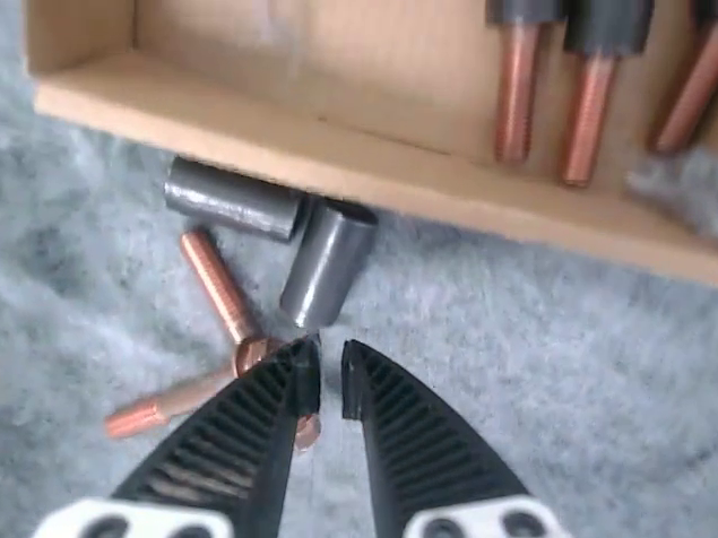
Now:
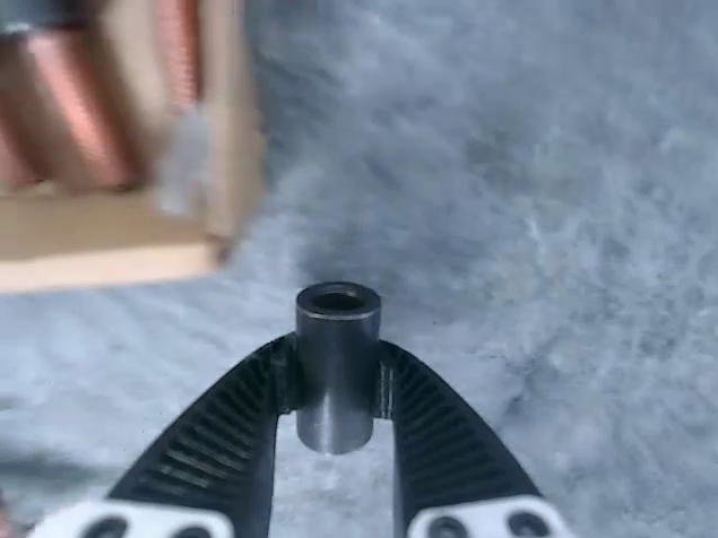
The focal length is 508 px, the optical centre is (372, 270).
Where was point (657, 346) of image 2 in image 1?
out of view
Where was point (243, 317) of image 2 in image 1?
[575, 307]
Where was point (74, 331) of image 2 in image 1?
[431, 277]
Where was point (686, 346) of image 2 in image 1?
out of view
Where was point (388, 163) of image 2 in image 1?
out of view
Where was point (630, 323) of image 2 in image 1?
out of view
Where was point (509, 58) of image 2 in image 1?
out of view
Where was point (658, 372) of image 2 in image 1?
out of view
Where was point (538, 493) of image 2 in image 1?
on the gripper
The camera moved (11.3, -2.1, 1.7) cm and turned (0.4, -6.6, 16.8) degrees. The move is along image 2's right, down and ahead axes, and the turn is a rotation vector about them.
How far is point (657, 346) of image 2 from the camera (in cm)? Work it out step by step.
Match in image 1: out of view, so can't triangulate
Estimated depth ~ 13.0 cm
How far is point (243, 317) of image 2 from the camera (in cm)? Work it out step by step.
Match in image 1: (575, 307)
Lens distortion: small
Corrected for the turn = (575, 307) rotated by (-0.4, 6.6, -16.8) degrees = (648, 240)
Shift in x = 648 - 243 = 405 px
Pixels from centre = 648 - 372 = 276 px
Depth = (focal length * move right - pixels from centre * move ahead) / shift = (508 * 11.3 - 276 * 1.7) / 405 = (5740.4 - 469.2) / 405 = 5271.2 / 405 = 13.0 cm
